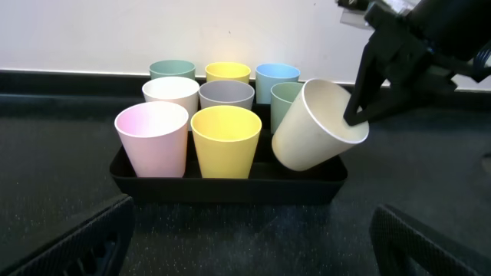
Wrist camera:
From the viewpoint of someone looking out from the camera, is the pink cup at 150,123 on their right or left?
Left.
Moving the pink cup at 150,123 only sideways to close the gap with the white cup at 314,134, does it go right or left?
Right.
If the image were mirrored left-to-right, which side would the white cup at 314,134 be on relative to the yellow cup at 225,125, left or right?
Left.
